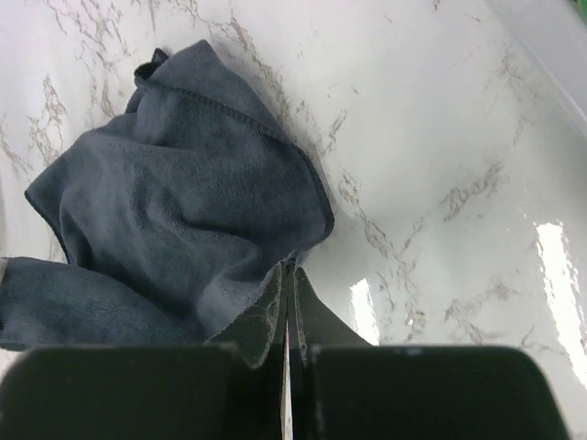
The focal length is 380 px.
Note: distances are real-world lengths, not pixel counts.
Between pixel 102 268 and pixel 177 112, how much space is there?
0.469ft

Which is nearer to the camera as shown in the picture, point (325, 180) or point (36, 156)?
point (325, 180)

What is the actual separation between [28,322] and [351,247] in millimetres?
215

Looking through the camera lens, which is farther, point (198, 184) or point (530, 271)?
point (198, 184)

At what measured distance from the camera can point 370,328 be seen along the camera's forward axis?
0.236 m

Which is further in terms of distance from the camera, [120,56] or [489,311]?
[120,56]

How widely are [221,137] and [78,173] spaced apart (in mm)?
158

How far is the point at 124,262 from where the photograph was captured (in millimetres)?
284

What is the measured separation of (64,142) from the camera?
368mm

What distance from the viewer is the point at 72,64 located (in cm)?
35.3

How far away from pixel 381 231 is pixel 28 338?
237 mm

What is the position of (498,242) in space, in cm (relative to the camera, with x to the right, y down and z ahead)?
(10.8, 1.2, 19.9)

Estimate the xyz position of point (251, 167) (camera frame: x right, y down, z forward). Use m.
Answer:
(-0.026, -0.032, 0.235)

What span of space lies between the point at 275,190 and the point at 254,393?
19.6 centimetres

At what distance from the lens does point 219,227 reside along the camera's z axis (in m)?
0.240

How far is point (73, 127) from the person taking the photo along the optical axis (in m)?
0.360

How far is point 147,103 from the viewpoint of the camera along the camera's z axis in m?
0.268

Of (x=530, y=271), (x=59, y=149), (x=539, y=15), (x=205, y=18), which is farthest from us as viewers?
(x=59, y=149)

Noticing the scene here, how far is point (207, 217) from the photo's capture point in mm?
238

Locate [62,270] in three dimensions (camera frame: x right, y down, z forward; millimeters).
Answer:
(-161, 35, 264)

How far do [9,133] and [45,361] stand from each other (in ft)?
1.608

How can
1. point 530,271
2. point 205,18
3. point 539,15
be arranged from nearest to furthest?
point 539,15, point 530,271, point 205,18

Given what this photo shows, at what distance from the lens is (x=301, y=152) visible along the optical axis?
9.51 inches
